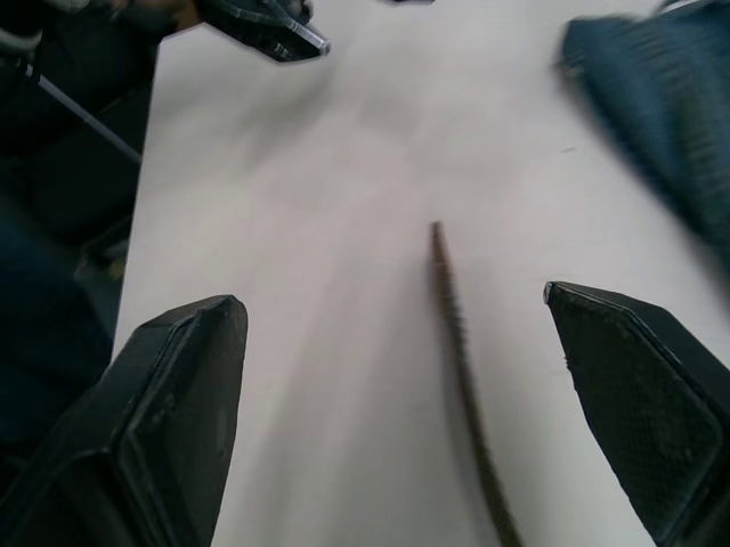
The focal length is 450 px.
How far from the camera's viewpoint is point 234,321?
8.8 centimetres

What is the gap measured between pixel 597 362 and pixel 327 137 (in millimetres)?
249

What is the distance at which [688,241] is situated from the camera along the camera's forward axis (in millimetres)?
189

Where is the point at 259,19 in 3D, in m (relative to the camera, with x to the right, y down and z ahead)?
(-0.055, -0.136, 0.241)

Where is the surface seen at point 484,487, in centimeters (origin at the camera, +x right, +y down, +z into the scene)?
(3.9, 6.9, 13.9)

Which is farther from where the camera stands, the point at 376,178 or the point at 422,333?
the point at 376,178

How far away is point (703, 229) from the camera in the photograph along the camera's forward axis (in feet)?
0.625

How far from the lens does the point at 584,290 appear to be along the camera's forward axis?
0.294 feet

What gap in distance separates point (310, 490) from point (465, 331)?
84mm

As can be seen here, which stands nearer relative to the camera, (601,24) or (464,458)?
(464,458)

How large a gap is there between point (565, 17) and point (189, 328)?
0.346m

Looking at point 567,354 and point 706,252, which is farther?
point 706,252

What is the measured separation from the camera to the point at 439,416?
16.1cm

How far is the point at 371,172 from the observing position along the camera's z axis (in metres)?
0.263

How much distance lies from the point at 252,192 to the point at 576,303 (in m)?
0.233

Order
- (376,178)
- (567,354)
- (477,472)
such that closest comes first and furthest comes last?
1. (567,354)
2. (477,472)
3. (376,178)

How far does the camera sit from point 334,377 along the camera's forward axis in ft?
0.612

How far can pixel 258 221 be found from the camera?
0.265 m

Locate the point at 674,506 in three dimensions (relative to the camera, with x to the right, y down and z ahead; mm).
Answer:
(45, 34, 62)

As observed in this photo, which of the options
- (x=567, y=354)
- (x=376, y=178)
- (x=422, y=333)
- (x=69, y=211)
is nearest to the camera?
(x=567, y=354)

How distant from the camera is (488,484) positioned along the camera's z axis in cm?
13.8

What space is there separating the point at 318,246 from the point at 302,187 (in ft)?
0.174

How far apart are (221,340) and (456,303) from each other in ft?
0.424
